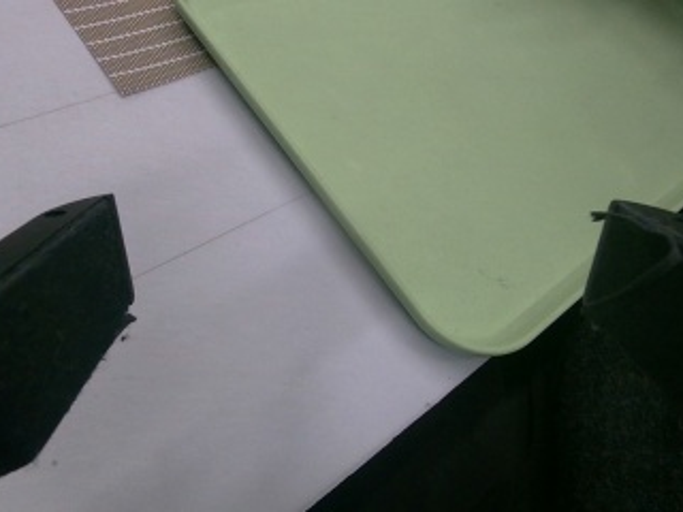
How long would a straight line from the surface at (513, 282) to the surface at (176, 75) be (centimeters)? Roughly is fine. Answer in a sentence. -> A string stretched from the surface at (513, 282) to the surface at (176, 75) would measure 19 centimeters.
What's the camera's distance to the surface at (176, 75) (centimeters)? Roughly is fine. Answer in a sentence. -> In this image, the depth of the surface at (176, 75) is roughly 23 centimeters.
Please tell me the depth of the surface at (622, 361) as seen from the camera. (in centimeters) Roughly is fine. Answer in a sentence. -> Along the camera's viewing axis, the surface at (622, 361) is 25 centimeters out.
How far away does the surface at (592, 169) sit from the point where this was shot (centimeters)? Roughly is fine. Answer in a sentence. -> Measured from the camera, the surface at (592, 169) is 27 centimeters away.
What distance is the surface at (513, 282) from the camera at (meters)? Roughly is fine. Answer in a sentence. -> In this image, the depth of the surface at (513, 282) is roughly 0.22 meters.
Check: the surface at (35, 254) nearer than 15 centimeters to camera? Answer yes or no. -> Yes.
